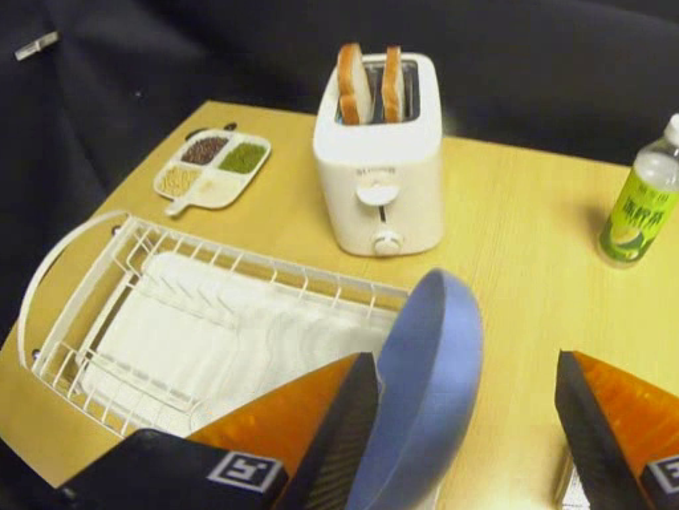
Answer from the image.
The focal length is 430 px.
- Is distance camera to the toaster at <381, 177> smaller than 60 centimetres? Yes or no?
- yes
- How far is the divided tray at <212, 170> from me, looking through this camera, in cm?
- I'd estimate 58.3 centimetres.
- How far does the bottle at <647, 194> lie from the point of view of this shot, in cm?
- 31.8 centimetres, roughly.
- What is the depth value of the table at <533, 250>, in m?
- I'd say 0.443 metres.
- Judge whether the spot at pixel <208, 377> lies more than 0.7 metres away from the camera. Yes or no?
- no
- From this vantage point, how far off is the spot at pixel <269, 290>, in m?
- Estimated at 0.454 metres.
